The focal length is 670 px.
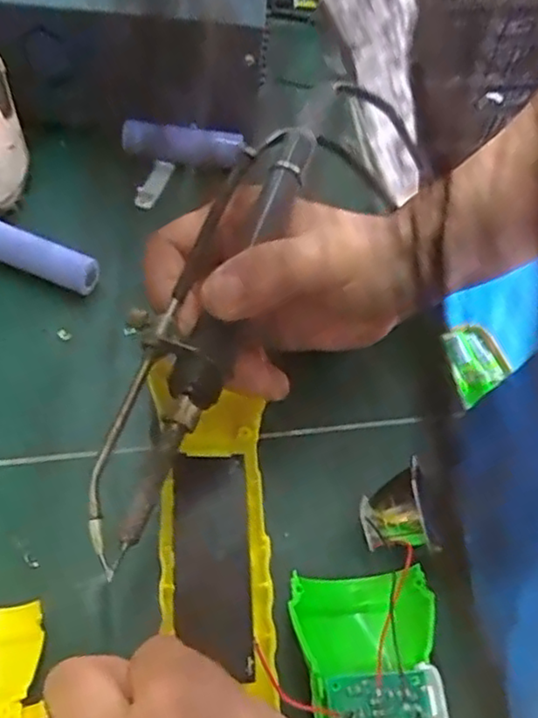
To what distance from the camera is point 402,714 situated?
0.213 meters

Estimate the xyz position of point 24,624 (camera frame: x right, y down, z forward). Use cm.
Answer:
(-9.2, 10.0, 23.3)

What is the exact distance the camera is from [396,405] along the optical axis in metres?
0.419

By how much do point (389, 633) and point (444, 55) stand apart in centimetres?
119.8

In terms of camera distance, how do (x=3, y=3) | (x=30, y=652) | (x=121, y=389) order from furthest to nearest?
(x=3, y=3) > (x=121, y=389) > (x=30, y=652)

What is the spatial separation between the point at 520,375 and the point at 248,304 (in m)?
0.092

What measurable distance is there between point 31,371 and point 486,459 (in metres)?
0.205

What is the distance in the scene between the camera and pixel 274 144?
28.5 centimetres

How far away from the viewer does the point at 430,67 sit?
4.093 ft

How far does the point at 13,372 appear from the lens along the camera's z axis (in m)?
0.307

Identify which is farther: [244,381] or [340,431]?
[340,431]

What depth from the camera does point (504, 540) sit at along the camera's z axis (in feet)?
0.709

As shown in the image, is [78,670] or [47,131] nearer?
[78,670]

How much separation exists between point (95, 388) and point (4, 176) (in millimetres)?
123

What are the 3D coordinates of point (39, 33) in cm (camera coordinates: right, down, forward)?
(-11.3, -15.6, 34.6)

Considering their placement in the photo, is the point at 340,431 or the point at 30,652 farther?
the point at 340,431

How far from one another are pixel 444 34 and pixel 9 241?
108.5 cm

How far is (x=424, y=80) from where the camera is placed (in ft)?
4.132

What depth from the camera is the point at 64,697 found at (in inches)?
7.04

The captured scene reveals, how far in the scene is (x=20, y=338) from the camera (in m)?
0.316

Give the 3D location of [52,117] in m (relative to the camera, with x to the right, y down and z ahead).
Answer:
(-0.121, -0.131, 0.385)

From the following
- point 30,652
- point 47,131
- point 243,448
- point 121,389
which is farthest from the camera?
point 47,131

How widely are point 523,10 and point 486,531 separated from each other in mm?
1212
